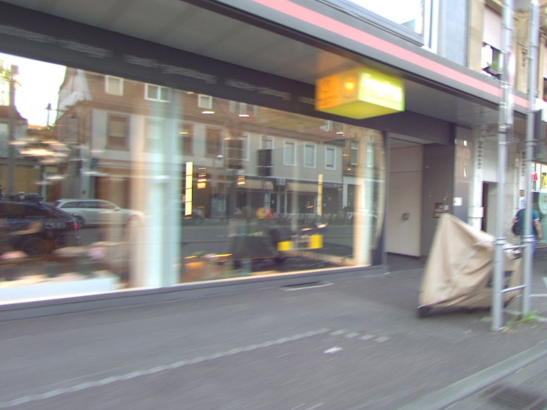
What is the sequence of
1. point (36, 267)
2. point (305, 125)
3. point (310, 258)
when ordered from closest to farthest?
point (36, 267)
point (305, 125)
point (310, 258)

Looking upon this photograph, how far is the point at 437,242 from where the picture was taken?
218 inches

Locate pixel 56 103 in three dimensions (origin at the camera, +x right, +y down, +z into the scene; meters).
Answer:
(-3.86, -1.75, 8.12)

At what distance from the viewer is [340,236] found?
1422cm

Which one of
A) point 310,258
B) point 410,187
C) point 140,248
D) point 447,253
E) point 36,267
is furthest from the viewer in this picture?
point 410,187

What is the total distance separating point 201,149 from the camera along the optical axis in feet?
41.7

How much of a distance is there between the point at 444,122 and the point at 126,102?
712 centimetres

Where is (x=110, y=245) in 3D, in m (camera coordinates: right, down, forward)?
(-2.62, 0.64, 7.19)

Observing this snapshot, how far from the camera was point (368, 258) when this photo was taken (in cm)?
899

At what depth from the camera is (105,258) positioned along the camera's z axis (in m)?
7.28

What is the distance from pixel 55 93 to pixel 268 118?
3.70 m

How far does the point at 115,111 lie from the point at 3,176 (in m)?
18.1

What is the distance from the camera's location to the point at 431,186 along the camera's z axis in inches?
426

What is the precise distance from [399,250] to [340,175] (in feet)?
11.1

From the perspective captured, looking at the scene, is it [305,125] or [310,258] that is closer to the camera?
[305,125]

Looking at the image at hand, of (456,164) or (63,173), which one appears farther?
(456,164)

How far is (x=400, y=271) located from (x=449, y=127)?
3746mm

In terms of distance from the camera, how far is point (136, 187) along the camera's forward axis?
6638 mm

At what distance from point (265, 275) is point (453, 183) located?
573cm

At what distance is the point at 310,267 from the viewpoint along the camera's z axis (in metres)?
8.85

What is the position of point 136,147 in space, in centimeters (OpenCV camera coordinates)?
(-203, -83, 666)

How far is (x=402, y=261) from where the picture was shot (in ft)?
35.3

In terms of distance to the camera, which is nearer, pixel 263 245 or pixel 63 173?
pixel 63 173
